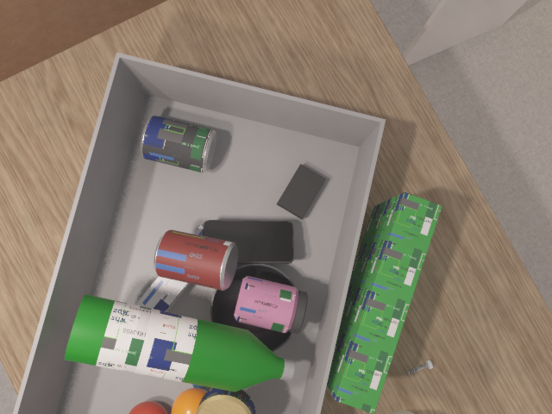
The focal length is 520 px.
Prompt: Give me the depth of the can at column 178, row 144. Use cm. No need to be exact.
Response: 84 cm.

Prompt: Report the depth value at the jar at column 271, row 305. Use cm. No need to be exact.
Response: 77 cm.

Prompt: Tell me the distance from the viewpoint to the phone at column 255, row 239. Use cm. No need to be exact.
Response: 85 cm.

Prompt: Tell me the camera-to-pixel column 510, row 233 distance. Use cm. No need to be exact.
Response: 178 cm.

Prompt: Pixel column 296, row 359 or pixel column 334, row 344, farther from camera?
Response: Pixel column 296, row 359.

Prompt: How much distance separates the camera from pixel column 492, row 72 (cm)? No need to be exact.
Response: 183 cm.

